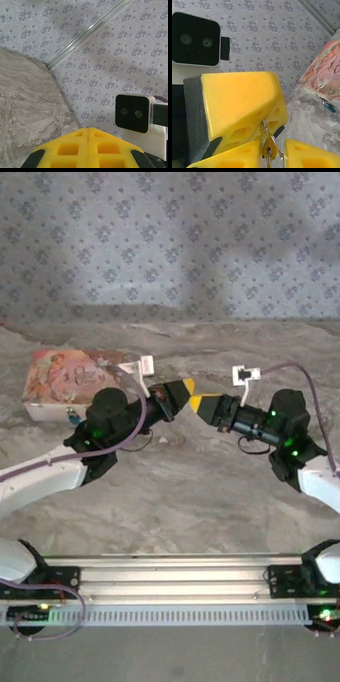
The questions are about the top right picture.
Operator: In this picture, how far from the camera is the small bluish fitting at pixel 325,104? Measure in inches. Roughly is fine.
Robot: 17 inches.
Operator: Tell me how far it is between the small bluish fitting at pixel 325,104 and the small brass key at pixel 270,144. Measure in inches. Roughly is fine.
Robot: 15 inches.
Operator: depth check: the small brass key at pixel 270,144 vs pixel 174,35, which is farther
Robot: Pixel 174,35.
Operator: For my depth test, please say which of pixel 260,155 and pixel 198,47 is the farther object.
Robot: Pixel 198,47.
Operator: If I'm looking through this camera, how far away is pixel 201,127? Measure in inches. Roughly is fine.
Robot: 4 inches.
